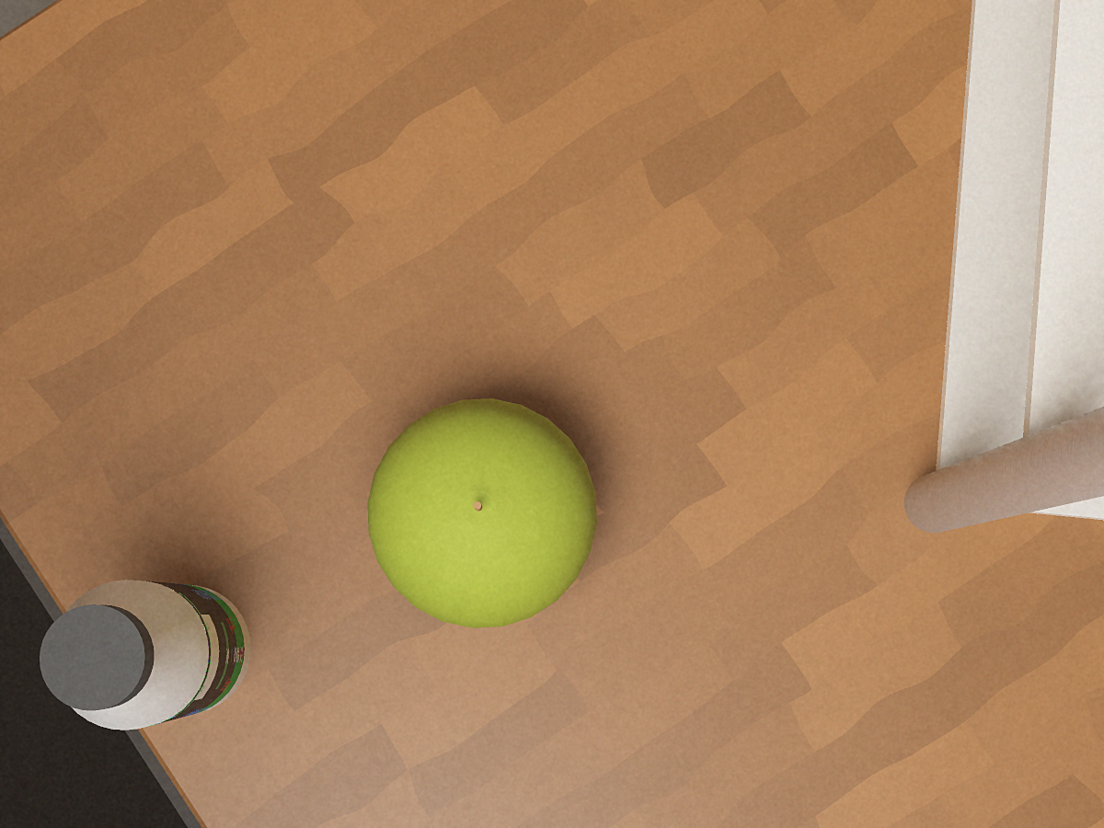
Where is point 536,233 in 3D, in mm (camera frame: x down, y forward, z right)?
(-66, 713, -6)

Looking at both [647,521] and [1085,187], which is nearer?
[1085,187]

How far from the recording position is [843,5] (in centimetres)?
72.2

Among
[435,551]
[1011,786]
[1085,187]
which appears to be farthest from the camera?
[1011,786]

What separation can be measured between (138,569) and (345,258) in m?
0.13

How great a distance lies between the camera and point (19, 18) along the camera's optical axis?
142.0cm

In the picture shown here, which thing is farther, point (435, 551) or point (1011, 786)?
point (1011, 786)

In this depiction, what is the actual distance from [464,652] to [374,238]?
154 millimetres

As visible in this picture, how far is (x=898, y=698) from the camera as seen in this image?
69.5 cm

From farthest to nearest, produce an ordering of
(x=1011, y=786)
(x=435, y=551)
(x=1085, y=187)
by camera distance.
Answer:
(x=1011, y=786)
(x=435, y=551)
(x=1085, y=187)

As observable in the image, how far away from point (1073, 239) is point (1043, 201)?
14mm

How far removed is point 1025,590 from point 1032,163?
154mm

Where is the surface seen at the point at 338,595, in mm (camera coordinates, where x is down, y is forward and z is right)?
(65, 700, -77)

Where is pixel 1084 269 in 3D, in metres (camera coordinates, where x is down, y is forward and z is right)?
(-0.042, 0.571, 0.156)

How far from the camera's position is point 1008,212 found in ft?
2.32

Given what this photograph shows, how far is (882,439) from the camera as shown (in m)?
0.70

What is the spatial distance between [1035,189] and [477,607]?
0.837ft

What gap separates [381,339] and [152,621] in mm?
167

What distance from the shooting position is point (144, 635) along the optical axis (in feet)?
1.84

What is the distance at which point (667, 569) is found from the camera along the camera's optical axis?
700 mm

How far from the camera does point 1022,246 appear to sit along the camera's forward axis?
27.75 inches

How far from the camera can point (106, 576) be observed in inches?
27.57
